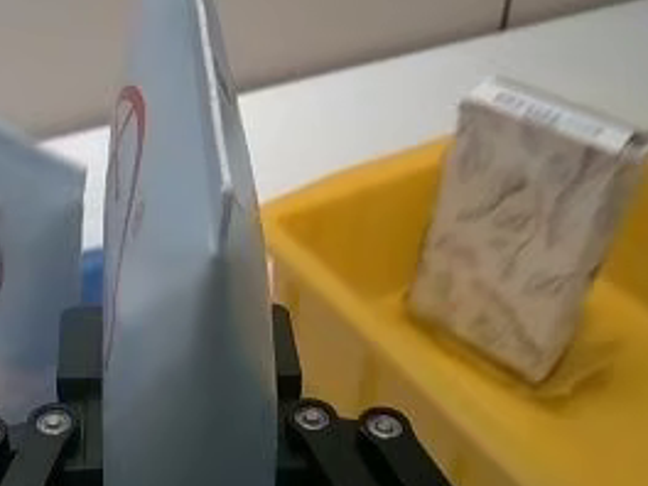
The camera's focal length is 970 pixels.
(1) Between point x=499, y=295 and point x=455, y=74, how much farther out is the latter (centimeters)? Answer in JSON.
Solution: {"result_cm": 25.1}
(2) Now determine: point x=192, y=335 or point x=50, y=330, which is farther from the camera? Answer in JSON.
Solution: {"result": "point x=50, y=330"}
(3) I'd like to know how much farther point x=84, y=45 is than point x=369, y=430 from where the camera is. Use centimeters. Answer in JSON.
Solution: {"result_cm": 37.4}
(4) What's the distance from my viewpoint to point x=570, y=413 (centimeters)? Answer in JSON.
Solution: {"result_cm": 40.9}
